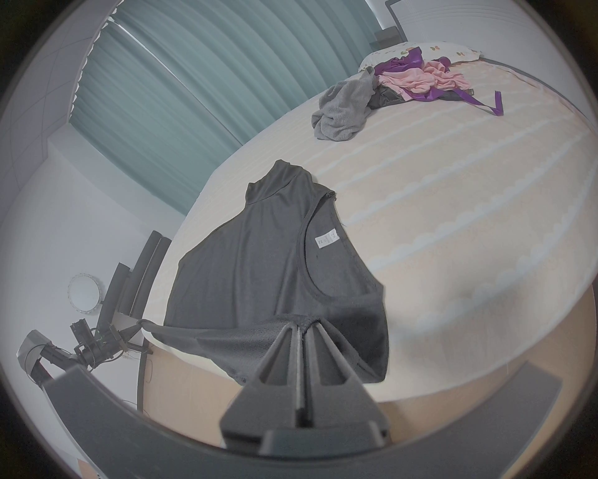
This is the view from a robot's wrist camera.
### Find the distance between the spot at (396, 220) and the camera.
Approximately 17.9 cm

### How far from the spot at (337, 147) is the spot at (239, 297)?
Approximately 37.1 cm

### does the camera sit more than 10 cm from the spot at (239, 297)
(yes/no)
Yes

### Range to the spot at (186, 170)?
Approximately 168.1 cm

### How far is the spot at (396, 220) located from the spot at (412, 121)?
Approximately 25.8 cm

